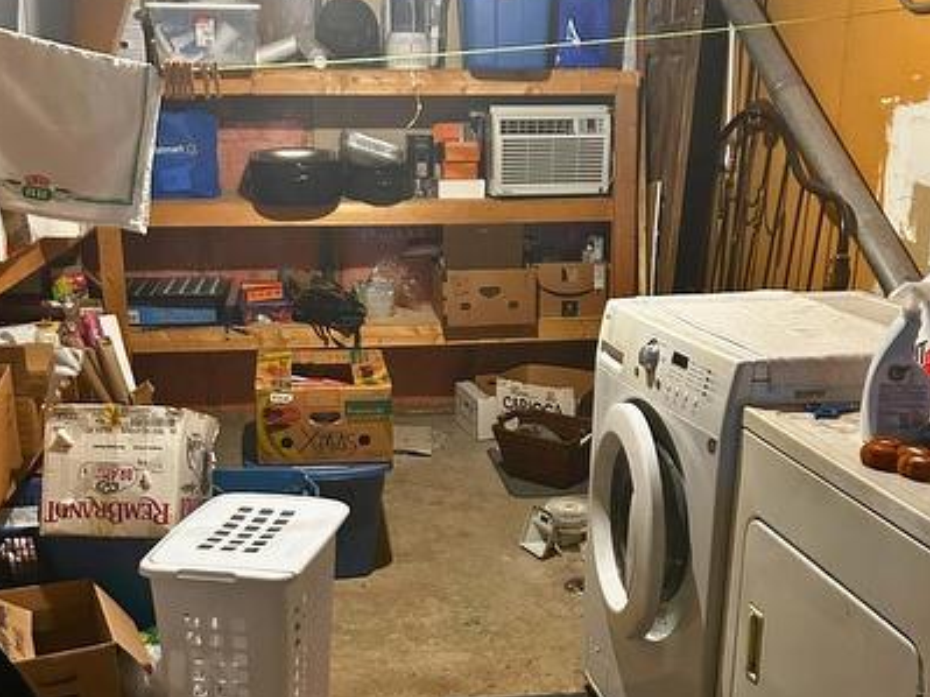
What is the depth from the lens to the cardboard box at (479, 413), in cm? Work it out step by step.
Edges: (480, 378), (480, 441)
Actual size across the line of sight ≈ 25.5 cm
Size in the image = 441 - 378 = 63 px
Focal length ≈ 1090 px
Distance = focal length * actual size / size in the image = 1090 * 25.5 / 63 = 441.2 cm
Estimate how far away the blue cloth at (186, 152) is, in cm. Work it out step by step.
Edges: (186, 104), (186, 199)
Actual size across the line of sight ≈ 35.2 cm
Size in the image = 199 - 104 = 95 px
Distance = focal length * actual size / size in the image = 1090 * 35.2 / 95 = 403.9 cm
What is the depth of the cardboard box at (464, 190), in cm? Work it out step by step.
Edges: (437, 189), (485, 189)
Actual size across the line of sight ≈ 18.6 cm
Size in the image = 485 - 437 = 48 px
Distance = focal length * actual size / size in the image = 1090 * 18.6 / 48 = 422.4 cm
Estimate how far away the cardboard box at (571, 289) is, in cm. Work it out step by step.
Edges: (537, 289), (606, 289)
Actual size across the line of sight ≈ 28.0 cm
Size in the image = 606 - 537 = 69 px
Distance = focal length * actual size / size in the image = 1090 * 28.0 / 69 = 442.3 cm
